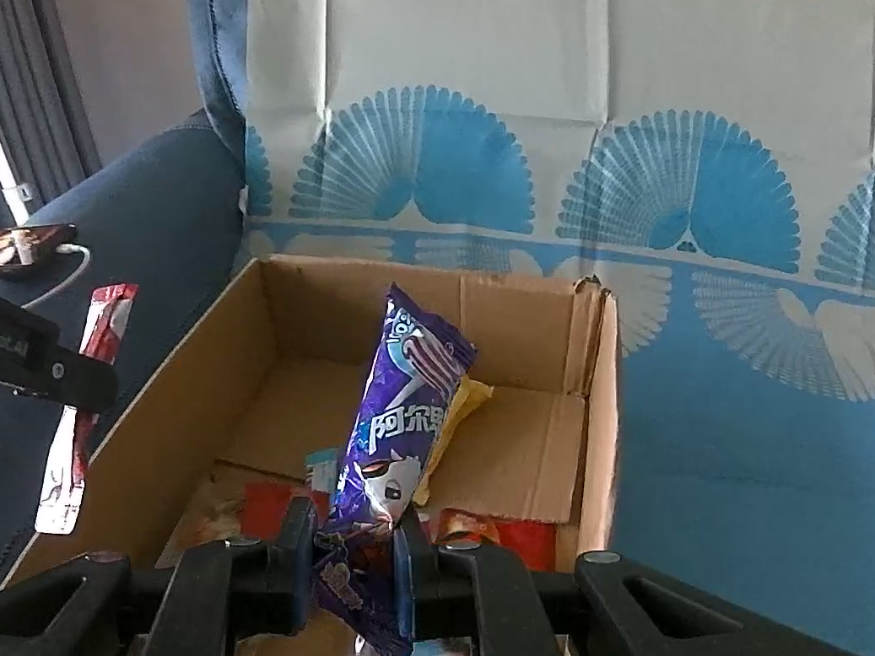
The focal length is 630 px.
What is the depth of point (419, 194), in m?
0.674
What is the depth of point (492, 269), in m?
0.644
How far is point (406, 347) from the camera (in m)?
0.145
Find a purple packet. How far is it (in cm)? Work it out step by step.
Location: (424, 355)
Edges: (355, 629), (424, 311)
Size in the image = sqrt((424 - 355)**2 + (629 - 311)**2) = 325 px
Real size ~ 7.3 cm
Depth = focal length * real size / size in the image = 630 * 7.3 / 325 = 14.2 cm
